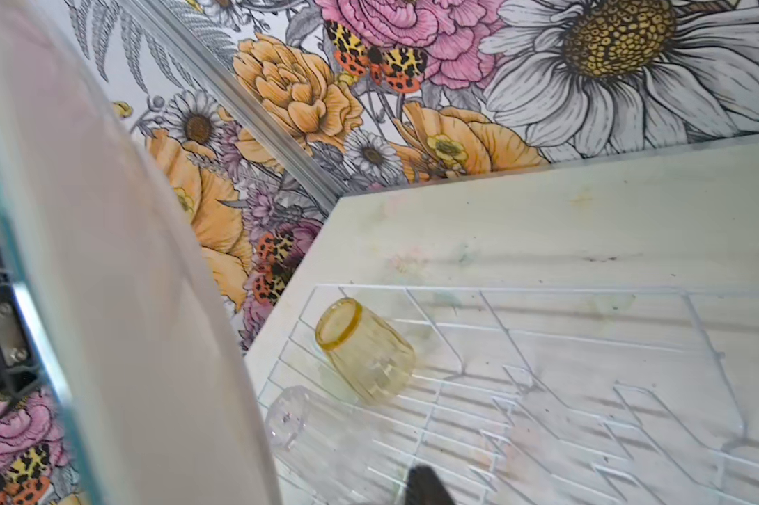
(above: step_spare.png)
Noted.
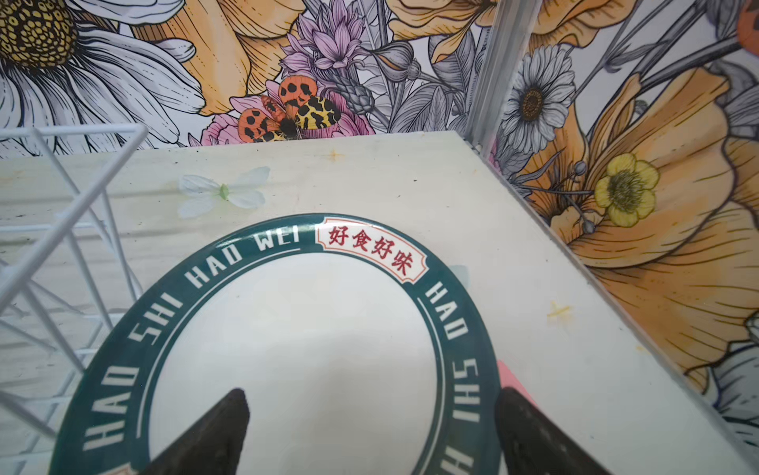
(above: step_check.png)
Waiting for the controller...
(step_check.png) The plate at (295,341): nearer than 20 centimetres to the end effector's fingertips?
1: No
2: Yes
2

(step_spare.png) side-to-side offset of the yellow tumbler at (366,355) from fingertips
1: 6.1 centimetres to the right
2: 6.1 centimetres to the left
1

